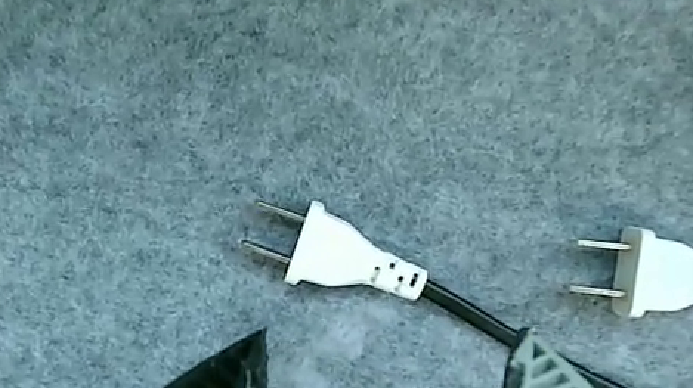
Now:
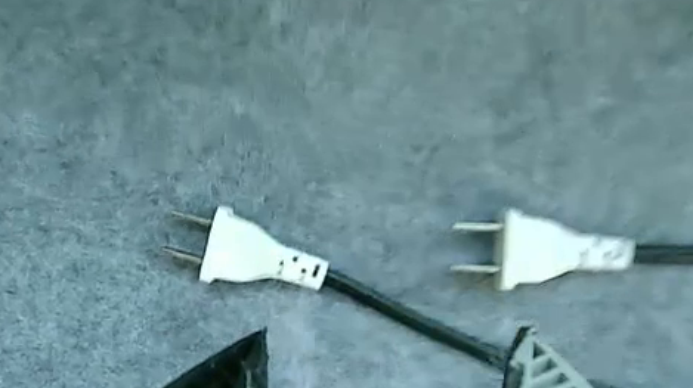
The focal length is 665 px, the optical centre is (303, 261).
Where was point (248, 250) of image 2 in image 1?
[342, 252]
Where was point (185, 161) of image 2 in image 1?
[274, 148]
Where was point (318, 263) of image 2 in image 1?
[417, 271]
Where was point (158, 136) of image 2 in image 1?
[247, 119]
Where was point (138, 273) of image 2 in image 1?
[210, 267]
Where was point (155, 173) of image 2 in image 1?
[240, 158]
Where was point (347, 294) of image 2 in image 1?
[446, 308]
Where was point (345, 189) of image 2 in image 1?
[451, 192]
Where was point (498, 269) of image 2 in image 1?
[624, 293]
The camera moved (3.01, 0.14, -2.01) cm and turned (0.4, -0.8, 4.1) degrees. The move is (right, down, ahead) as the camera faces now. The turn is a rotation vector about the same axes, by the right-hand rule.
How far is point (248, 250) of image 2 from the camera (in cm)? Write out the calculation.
Same point in image 1: (342, 252)
Lens distortion: small
Corrected for the turn = (342, 252) rotated by (-0.4, 0.8, -4.1) degrees = (351, 254)
Disparity in x = 351 - 248 = 103 px
Pixels from centre = 351 - 303 = 48 px
Depth = (focal length * move right - pixels from centre * move ahead) / disparity = (665 * 3.01 - 48 * (-2.01)) / 103 = (2001.65 - (-96.48)) / 103 = 2098.13 / 103 = 20.4 cm
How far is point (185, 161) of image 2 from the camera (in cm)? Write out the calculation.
Same point in image 1: (274, 148)
Lens distortion: small
Corrected for the turn = (274, 148) rotated by (-0.4, 0.8, -4.1) degrees = (275, 155)
Disparity in x = 275 - 185 = 90 px
Pixels from centre = 275 - 303 = -28 px
Depth = (focal length * move right - pixels from centre * move ahead) / disparity = (665 * 3.01 - (-28) * (-2.01)) / 90 = (2001.65 - 56.28) / 90 = 1945.37 / 90 = 21.6 cm
